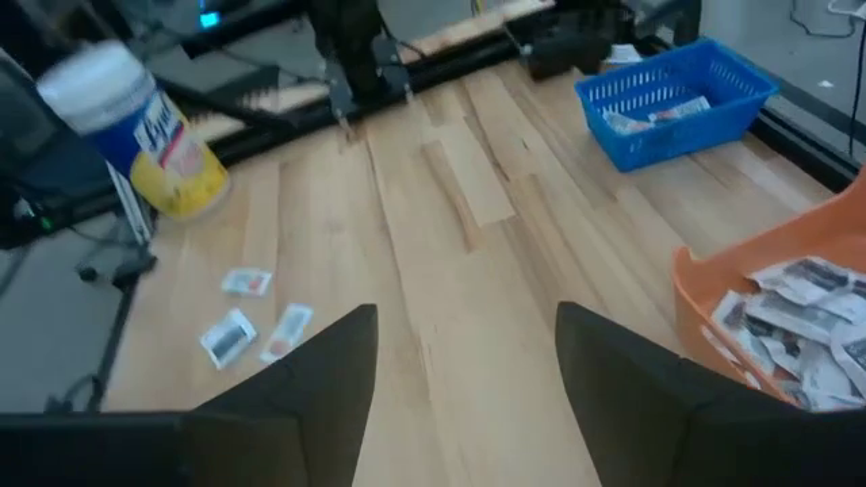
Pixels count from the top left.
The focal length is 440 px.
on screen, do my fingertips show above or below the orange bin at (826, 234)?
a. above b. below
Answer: b
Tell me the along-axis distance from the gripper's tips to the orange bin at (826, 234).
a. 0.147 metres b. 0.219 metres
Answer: b
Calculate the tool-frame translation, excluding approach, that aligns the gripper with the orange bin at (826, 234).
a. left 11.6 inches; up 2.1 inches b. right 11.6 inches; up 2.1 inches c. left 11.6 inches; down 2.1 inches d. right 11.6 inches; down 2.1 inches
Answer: d
